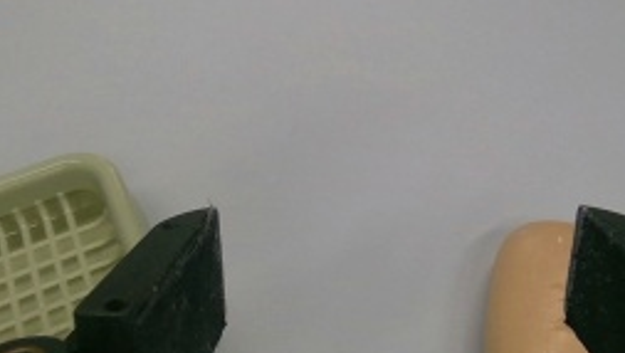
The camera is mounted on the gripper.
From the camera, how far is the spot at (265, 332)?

0.207 m

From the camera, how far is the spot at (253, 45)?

0.313 m

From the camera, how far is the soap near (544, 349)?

0.173 m

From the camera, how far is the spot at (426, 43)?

0.311 m

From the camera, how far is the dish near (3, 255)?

0.213 m

